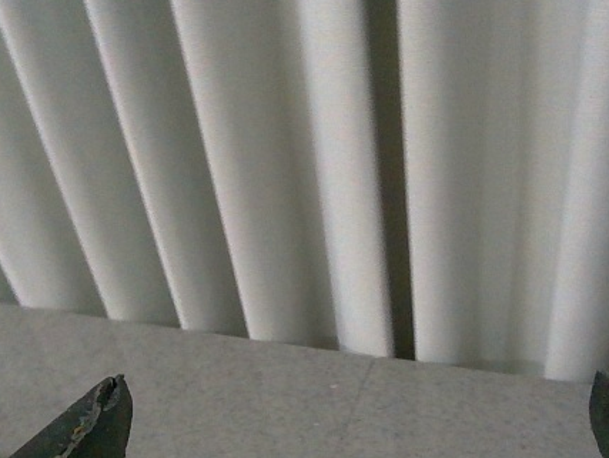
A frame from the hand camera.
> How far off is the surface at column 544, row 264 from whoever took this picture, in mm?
Depth: 468 millimeters.
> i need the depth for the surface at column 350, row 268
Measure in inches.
Roughly 20.2 inches.
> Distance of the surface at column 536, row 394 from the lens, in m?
Its depth is about 0.473 meters.
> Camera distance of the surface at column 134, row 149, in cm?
Close to 51.3 centimeters.
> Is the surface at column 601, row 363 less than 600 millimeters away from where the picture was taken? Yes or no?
Yes.
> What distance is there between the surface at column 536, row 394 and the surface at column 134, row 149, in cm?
Around 41.0 centimeters.
